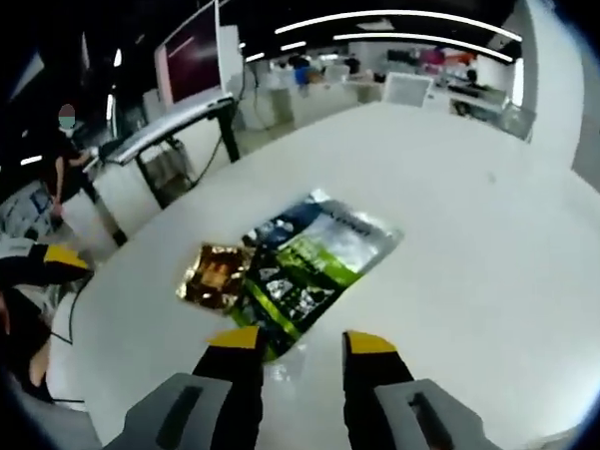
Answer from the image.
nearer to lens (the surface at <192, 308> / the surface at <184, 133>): surface at <192, 308>
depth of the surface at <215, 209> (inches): 10.8
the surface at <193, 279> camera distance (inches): 6.7
